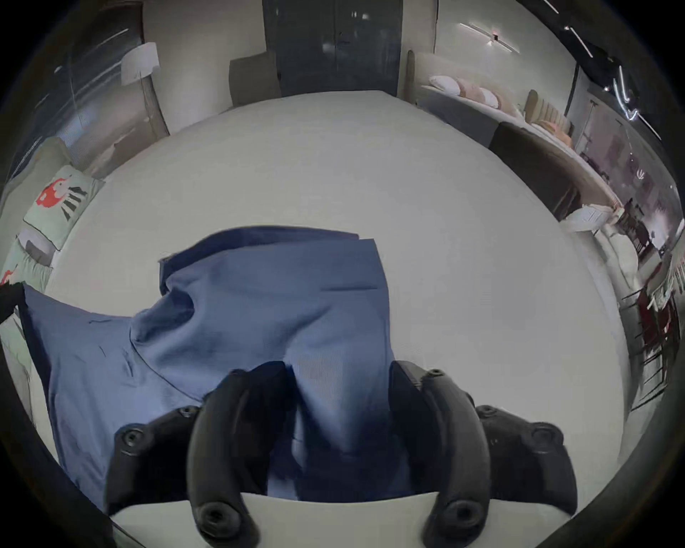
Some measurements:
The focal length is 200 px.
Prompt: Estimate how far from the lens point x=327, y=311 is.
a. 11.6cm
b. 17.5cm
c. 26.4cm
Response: b.

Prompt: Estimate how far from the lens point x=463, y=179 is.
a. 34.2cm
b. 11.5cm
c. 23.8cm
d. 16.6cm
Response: c.

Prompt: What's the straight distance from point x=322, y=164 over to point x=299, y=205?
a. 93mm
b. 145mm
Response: a.

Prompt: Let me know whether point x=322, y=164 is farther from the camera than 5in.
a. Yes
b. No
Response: a.

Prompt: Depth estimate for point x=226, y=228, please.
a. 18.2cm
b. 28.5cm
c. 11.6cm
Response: a.

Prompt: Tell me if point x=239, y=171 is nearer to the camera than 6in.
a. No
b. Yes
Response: a.

